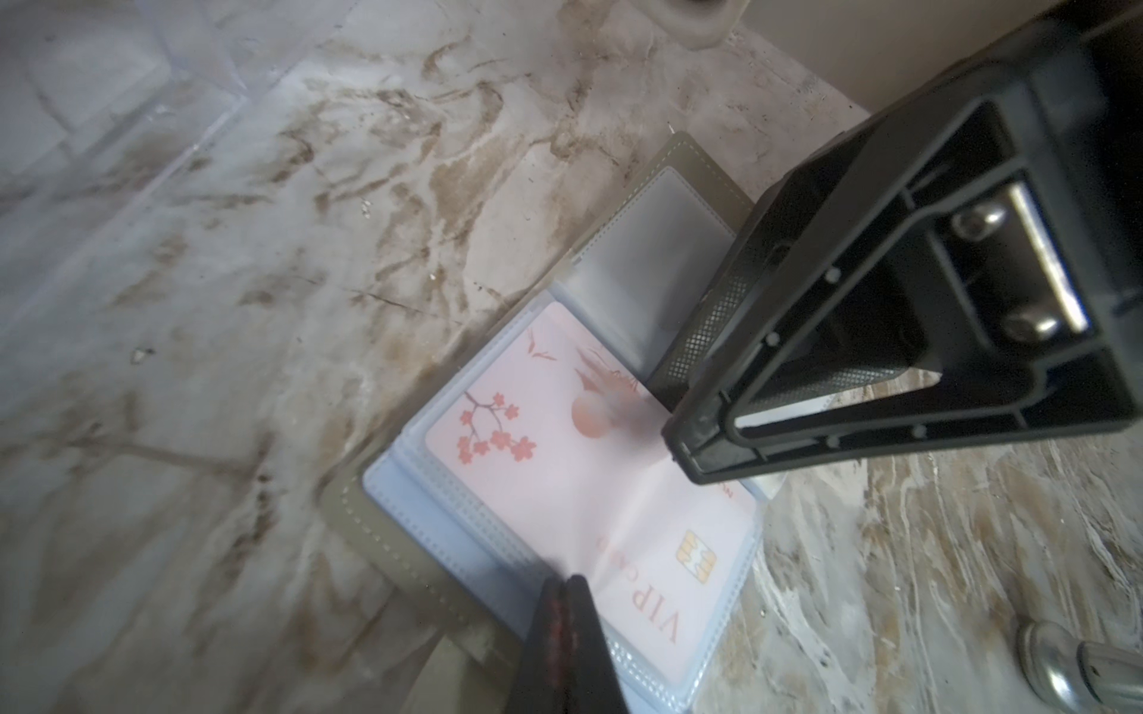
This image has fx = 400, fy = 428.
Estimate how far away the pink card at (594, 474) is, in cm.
10.5
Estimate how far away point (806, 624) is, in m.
0.13
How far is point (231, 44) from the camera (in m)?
0.12
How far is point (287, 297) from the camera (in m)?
0.10
